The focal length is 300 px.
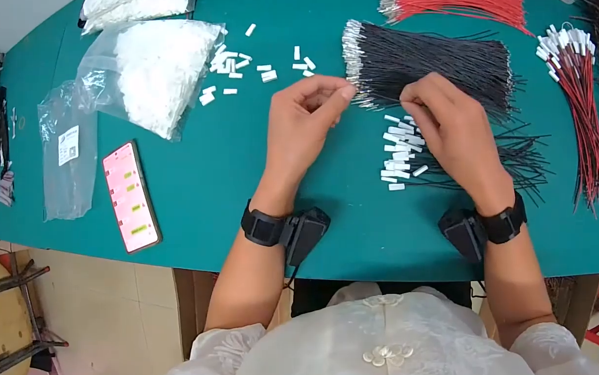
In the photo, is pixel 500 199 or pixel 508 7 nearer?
pixel 500 199

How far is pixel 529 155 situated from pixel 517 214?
12.8 cm

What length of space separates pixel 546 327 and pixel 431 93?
11.21 inches

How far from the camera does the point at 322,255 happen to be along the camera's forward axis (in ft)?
1.247

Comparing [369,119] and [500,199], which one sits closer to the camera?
[500,199]

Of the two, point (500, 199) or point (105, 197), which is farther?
point (105, 197)

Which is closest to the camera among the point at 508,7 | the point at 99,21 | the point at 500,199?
the point at 500,199

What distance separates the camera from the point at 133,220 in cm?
40.8

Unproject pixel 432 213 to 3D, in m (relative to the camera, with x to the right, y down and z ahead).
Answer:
(0.163, 0.030, 0.346)

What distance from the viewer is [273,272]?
337mm

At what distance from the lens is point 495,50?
12.01 inches

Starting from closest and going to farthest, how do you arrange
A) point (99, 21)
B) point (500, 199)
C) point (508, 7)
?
1. point (500, 199)
2. point (508, 7)
3. point (99, 21)

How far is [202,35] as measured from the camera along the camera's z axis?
37.9cm

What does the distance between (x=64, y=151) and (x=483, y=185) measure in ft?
2.152

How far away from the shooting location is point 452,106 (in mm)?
238

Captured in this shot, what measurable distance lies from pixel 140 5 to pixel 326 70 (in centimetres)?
33.6

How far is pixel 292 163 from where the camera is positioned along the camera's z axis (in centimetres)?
29.2

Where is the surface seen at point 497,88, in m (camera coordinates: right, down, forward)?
(0.251, -0.135, 0.314)

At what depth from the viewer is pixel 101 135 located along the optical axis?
428 mm

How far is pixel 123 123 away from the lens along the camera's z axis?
0.421 m

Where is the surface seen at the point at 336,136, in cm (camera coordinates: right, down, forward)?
(4.5, -6.3, 36.8)

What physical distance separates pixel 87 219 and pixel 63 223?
0.078 metres

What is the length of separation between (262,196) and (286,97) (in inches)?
4.03
